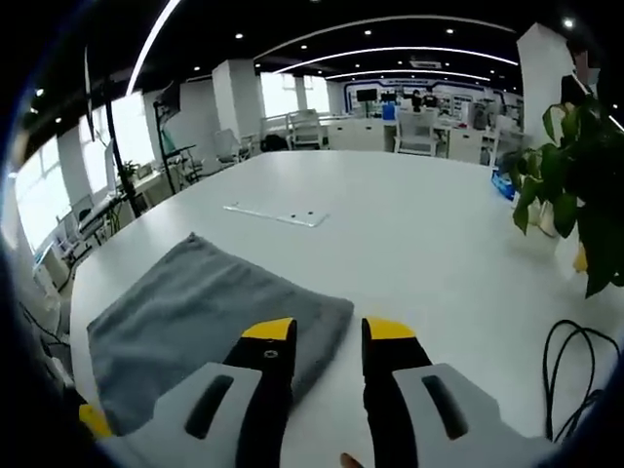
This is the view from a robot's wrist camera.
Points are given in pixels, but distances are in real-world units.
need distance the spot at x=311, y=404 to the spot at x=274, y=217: 34.5 centimeters or so.
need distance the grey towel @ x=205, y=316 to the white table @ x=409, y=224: 34.3 centimeters or so.
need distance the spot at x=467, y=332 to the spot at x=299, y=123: 308.6 centimeters or so.
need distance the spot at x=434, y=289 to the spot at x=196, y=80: 574.6 centimeters or so.
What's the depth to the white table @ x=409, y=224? Roughly 33.7 centimeters from the viewpoint.
